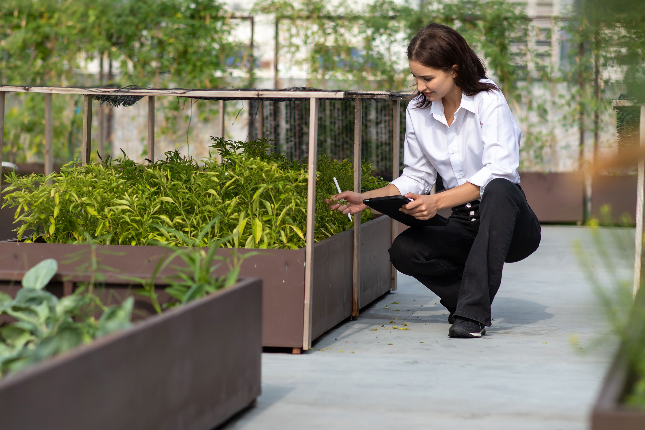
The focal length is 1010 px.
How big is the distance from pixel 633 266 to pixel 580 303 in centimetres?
61

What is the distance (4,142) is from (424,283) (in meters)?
5.58

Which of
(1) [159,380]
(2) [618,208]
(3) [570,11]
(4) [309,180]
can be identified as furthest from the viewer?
(2) [618,208]

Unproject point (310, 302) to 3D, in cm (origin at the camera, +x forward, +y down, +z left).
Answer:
(370, 32, 5)

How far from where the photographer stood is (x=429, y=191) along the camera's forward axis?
173 inches

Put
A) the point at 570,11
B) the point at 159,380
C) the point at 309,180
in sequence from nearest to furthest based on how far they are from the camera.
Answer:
the point at 570,11, the point at 159,380, the point at 309,180

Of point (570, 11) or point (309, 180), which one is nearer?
point (570, 11)

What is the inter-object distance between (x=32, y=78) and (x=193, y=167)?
186 inches

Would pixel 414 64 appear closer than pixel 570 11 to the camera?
No

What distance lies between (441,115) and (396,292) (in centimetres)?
132

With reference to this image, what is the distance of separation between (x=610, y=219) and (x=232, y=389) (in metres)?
1.25

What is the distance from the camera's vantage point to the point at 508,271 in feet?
19.7

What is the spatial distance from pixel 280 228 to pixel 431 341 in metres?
0.72

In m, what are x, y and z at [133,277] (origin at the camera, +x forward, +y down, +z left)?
(2.79, 0.17, 0.52)

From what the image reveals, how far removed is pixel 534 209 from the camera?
8.66 metres

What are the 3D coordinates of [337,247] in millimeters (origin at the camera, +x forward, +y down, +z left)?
(4098, 129, -58)

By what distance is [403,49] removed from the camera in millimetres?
8740

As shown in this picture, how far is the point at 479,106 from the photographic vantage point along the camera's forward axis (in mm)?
4058

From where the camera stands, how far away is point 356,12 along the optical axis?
859cm

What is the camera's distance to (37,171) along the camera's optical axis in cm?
719

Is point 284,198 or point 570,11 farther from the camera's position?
point 284,198

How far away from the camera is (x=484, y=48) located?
8417 millimetres

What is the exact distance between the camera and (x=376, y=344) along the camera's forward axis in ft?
12.6
